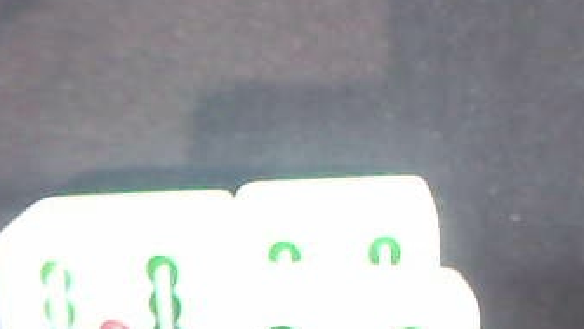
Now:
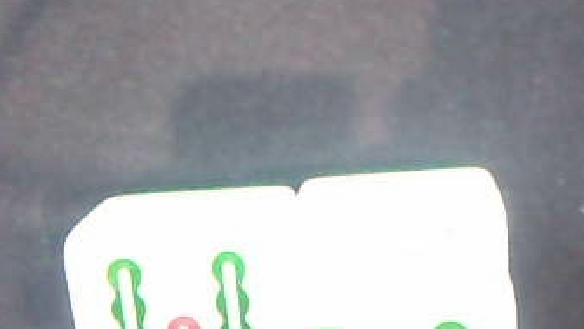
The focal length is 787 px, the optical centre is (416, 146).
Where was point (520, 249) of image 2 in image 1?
[454, 257]
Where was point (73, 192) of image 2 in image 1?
[6, 193]
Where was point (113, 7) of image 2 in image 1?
[54, 9]
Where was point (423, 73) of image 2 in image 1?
[363, 84]
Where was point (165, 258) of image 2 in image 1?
[100, 260]
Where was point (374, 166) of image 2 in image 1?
[313, 173]
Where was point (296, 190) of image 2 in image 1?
[233, 193]
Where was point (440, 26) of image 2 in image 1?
[380, 39]
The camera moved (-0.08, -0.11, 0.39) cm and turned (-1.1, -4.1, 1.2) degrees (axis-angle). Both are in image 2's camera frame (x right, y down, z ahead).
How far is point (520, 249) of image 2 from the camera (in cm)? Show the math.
In image 1: (454, 257)
Lens distortion: small
With the camera's turn undone = (454, 257) rotated by (1.1, 4.1, -1.2) degrees = (513, 241)
Disparity in y = 241 - 249 = -8 px, too small to triangulate
Depth by eye: about 14.3 cm
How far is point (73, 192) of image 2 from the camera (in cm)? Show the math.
In image 1: (6, 193)
Lens distortion: small
With the camera's turn undone = (6, 193) rotated by (1.1, 4.1, -1.2) degrees = (76, 184)
Disparity in y = 184 - 192 = -8 px, too small to triangulate
Depth by eye: about 13.8 cm
